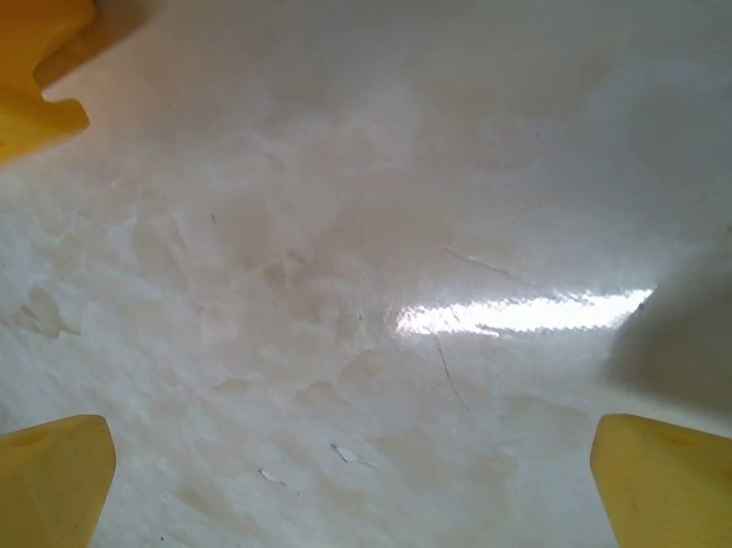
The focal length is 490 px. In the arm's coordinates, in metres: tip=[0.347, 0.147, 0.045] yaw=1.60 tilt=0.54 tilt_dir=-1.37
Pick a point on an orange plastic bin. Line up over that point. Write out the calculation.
Orange plastic bin: at (21, 3)
Where the gripper would land: (425, 336)
Error right in the picture ≈ -0.080 m
Error up in the picture ≈ 0.072 m
Picture right, in the arm's axes = (cos(yaw), sin(yaw)) = (cos(1.60), sin(1.60)) = (-0.029, 1.000)
Picture up, in the arm's axes = (-sin(yaw), cos(yaw)) = (-1.000, -0.029)
Move = error right × picture right + error up × picture up = -0.080 × (-0.029, 1.000) + 0.072 × (-1.000, -0.029) = (-0.070, -0.082) m
Target = tip + move = (0.347, 0.147) + (-0.070, -0.082) = (0.277, 0.065) m
Length of the move = √((-0.070)² + (-0.082)²) = 0.108 m
Already lined up (within 0.02 m)? 0.108 ≥ 0.02, so no
